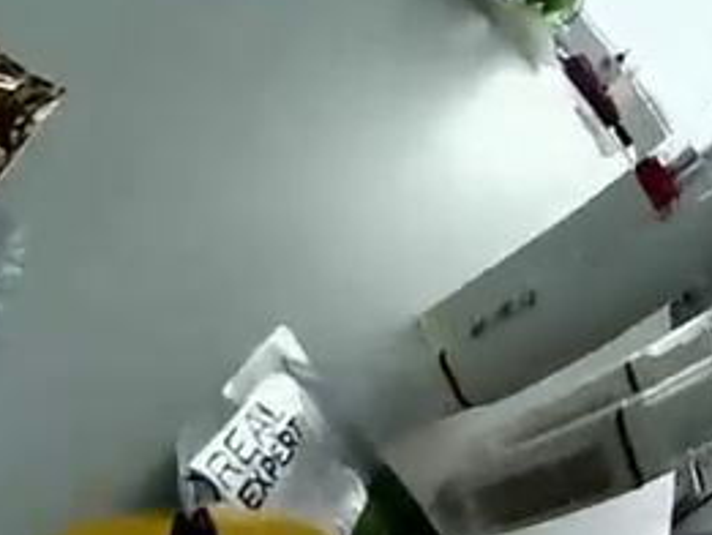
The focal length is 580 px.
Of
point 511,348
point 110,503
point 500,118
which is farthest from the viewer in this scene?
point 500,118

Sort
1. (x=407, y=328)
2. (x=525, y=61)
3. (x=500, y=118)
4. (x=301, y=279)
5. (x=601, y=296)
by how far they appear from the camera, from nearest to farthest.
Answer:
(x=601, y=296) → (x=301, y=279) → (x=407, y=328) → (x=500, y=118) → (x=525, y=61)

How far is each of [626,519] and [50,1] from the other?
1.540ft

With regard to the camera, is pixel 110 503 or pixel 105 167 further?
pixel 105 167

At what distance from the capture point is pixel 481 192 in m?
0.409

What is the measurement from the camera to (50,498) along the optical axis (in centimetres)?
11.7

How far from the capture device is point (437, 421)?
24.1cm

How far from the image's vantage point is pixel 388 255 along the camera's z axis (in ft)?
0.902

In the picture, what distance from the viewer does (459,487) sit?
0.703 ft

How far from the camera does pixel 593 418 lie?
0.183 meters

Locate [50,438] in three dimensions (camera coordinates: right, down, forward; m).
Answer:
(-0.073, 0.044, 0.124)

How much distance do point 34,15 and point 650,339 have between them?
67.4cm

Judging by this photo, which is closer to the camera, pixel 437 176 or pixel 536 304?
pixel 536 304

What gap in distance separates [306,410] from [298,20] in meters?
0.269

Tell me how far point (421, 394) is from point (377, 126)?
17.0cm

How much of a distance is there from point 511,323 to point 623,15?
247.6cm

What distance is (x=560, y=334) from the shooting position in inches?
6.83

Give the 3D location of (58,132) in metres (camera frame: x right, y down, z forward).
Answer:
(-0.098, -0.046, 0.171)

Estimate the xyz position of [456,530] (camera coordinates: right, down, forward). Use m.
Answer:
(0.047, 0.103, 0.215)

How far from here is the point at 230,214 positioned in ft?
0.693

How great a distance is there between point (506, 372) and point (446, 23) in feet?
1.868

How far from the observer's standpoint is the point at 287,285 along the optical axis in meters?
0.214

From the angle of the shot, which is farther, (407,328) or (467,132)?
(467,132)
